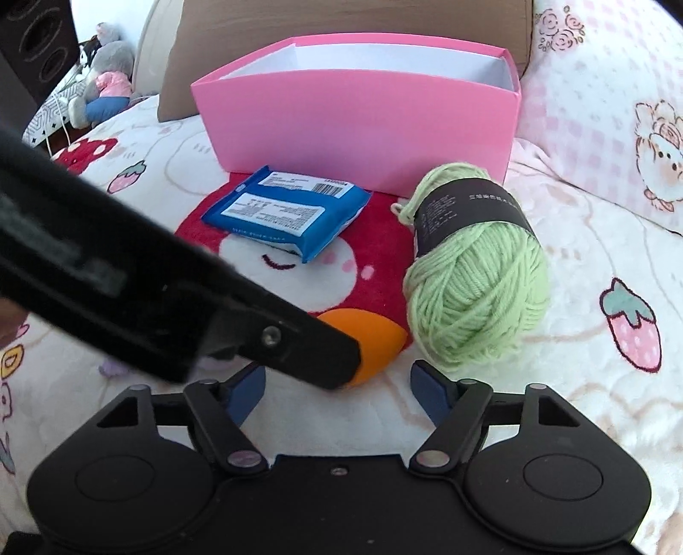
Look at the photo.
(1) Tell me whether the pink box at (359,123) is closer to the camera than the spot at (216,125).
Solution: Yes.
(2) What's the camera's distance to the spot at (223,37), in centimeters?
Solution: 34.0
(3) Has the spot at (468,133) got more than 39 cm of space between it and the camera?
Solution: No.
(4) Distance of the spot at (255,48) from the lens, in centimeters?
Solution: 33.8
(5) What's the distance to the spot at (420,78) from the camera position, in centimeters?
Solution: 15.6
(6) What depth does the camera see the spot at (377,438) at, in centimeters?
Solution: 13.3
